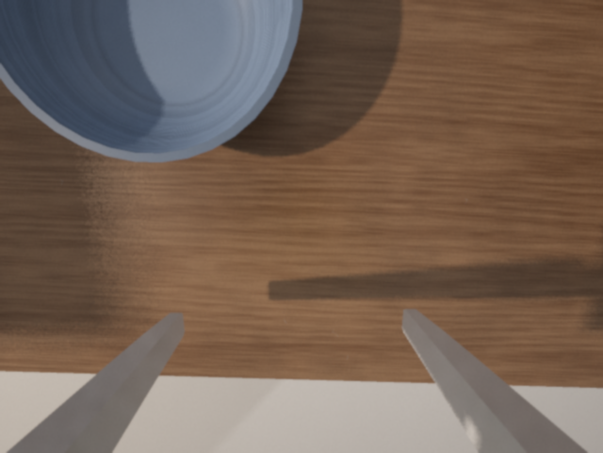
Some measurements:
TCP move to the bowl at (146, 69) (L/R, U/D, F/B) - Left by 5.8 centimetres, then up by 9.9 centimetres, then forward by 2.1 centimetres.
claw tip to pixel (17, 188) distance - 13.7 centimetres.
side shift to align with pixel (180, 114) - Left by 4.5 centimetres.
